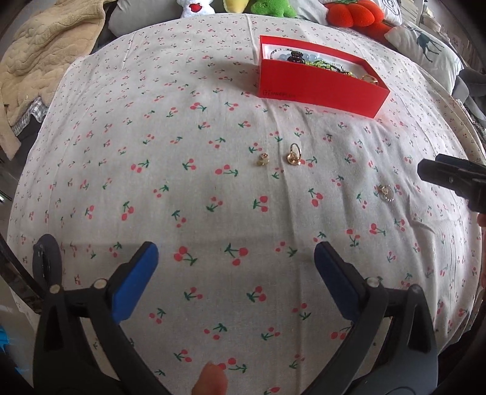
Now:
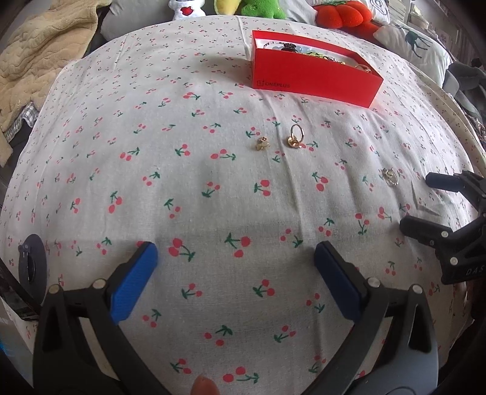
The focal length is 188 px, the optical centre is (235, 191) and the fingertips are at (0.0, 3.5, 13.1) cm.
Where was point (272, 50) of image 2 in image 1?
[278, 61]
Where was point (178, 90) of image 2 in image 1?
[185, 99]
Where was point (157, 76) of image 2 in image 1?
[165, 81]
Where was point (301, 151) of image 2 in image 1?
[300, 168]
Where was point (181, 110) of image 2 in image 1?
[188, 122]
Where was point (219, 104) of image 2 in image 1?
[224, 116]
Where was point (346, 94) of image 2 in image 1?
[351, 105]
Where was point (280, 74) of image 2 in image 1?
[286, 85]
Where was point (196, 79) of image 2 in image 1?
[203, 87]
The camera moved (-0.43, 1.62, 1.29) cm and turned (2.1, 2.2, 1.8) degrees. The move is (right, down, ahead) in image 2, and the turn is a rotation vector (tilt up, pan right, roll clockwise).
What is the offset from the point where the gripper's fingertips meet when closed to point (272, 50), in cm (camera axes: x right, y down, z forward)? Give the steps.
Match in image 1: (278, 61)
Lens distortion: too large to triangulate
Depth by eye ≈ 15.6 cm
Right of the camera ≈ 4.0 cm
Down from the camera ≈ -15.0 cm
From the fingertips = (right, down, depth) - fingertips = (4.0, -15.0, 15.6) - (0.0, 3.5, 13.1) = (4.0, -18.5, 2.5) cm
Between the fingers? no
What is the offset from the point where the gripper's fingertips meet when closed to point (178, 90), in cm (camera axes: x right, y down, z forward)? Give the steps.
Match in image 1: (185, 99)
Lens distortion: too large to triangulate
Depth by eye ≈ 18.5 cm
Right of the camera ≈ -6.5 cm
Down from the camera ≈ -11.5 cm
From the fingertips = (right, down, depth) - fingertips = (-6.5, -11.5, 18.5) - (0.0, 3.5, 13.1) = (-6.5, -15.0, 5.4) cm
Between the fingers? no
